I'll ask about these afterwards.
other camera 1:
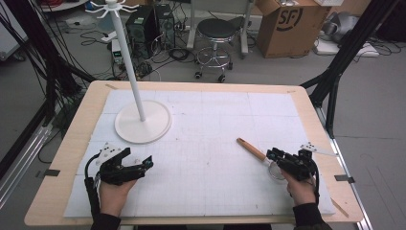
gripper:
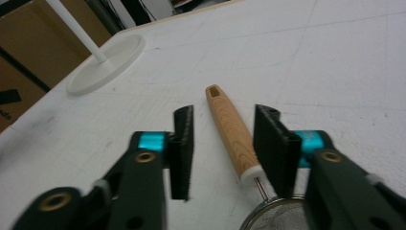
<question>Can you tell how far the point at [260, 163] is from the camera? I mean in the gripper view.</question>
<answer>About 9.6 centimetres from the camera.</answer>
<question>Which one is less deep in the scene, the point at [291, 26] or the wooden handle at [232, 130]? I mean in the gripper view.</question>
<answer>The wooden handle at [232, 130] is in front.</answer>
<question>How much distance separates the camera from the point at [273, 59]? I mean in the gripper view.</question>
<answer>Roughly 23.4 centimetres from the viewpoint.</answer>
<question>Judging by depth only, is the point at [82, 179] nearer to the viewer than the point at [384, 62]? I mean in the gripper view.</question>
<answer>no</answer>
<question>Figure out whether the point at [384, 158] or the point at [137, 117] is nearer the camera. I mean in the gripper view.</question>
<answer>It looks like the point at [384, 158] is nearer.</answer>
